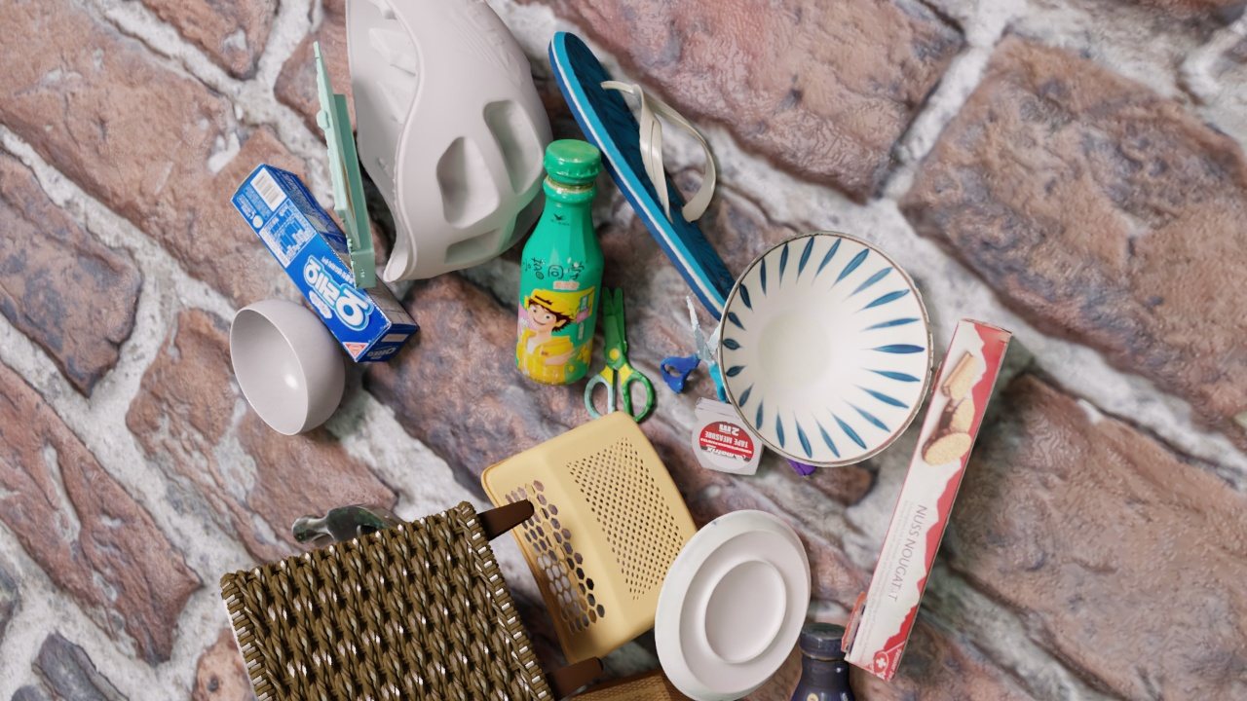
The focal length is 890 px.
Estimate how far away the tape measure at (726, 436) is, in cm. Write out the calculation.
Opposite edges: (727, 403), (728, 473)
True size ≈ 5.9 cm
Size in pixels = sqrt((728 - 727)^2 + (473 - 403)^2) = 70 px
Distance = focal length * true size / size in pixels = 890 * 5.9 / 70 = 75.0 cm
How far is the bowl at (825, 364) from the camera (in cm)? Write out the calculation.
Opposite edges: (825, 232), (825, 467)
True size ≈ 18.4 cm
Size in pixels = 467 - 232 = 235 px
Distance = focal length * true size / size in pixels = 890 * 18.4 / 235 = 69.7 cm
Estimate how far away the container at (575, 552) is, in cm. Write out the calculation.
Opposite edges: (550, 439), (644, 633)
True size ≈ 18.4 cm
Size in pixels = sqrt((644 - 550)^2 + (633 - 439)^2) = 216 px
Distance = focal length * true size / size in pixels = 890 * 18.4 / 216 = 75.8 cm
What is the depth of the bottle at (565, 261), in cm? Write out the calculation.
Opposite edges: (579, 140), (548, 385)
True size ≈ 20.5 cm
Size in pixels = sqrt((579 - 548)^2 + (385 - 140)^2) = 247 px
Distance = focal length * true size / size in pixels = 890 * 20.5 / 247 = 73.9 cm
